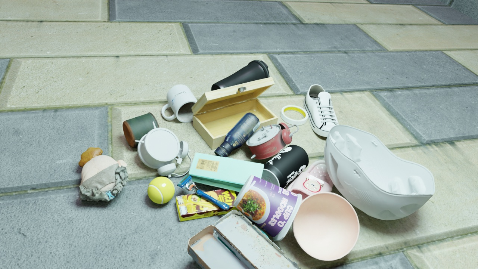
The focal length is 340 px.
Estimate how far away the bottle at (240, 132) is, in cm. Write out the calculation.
Endpoints: (256, 115), (218, 156)
Physical span ≈ 15.9 cm
Span in pixels = √((256 − 218)² + (156 − 115)²) = 56 px
Distance = focal length × physical span / span in pixels = 340 × 15.9 / 56 = 96.5 cm
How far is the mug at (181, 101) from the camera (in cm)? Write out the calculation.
Endpoints: (180, 84), (180, 122)
Physical span ≈ 12.2 cm
Span in pixels = 122 − 84 = 38 px
Distance = focal length × physical span / span in pixels = 340 × 12.2 / 38 = 109.2 cm
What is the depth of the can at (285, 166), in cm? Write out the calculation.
Endpoints: (267, 181), (303, 149)
Physical span ≈ 13.1 cm
Span in pixels = √((303 − 267)² + (181 − 149)²) = 48 px
Distance = focal length × physical span / span in pixels = 340 × 13.1 / 48 = 92.8 cm
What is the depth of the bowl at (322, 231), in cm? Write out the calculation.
Endpoints: (326, 192), (326, 261)
Physical span ≈ 15.9 cm
Span in pixels = 261 − 192 = 69 px
Distance = focal length × physical span / span in pixels = 340 × 15.9 / 69 = 78.3 cm
